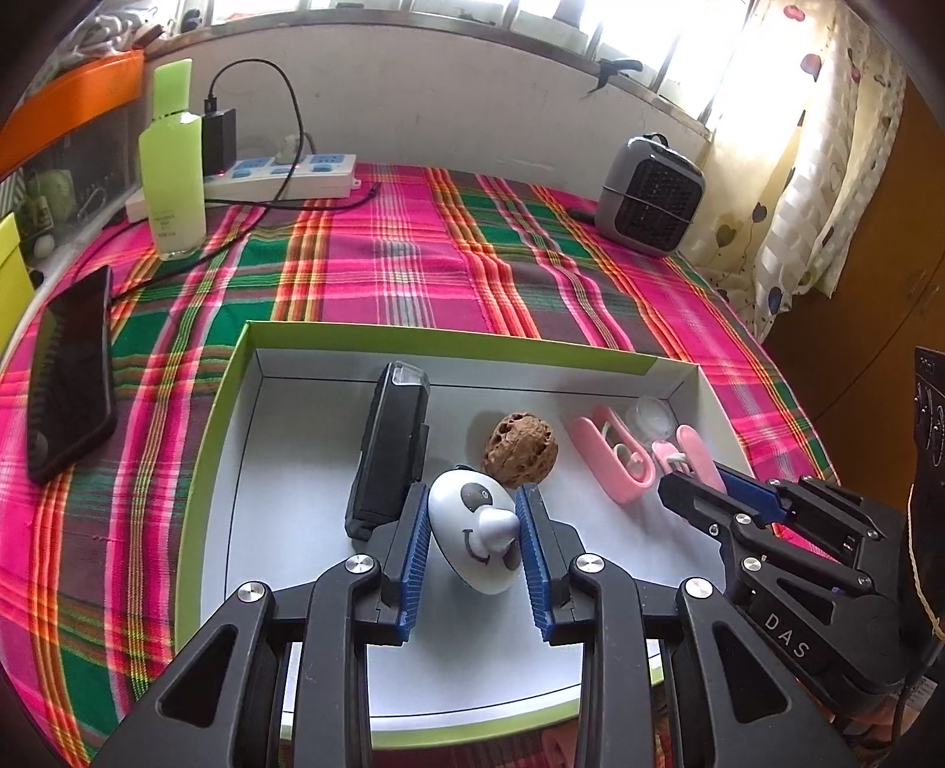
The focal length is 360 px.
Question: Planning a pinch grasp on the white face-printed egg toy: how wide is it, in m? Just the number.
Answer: 0.025

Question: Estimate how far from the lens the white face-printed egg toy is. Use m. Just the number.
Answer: 0.103

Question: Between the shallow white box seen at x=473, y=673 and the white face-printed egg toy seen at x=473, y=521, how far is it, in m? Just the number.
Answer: 0.060

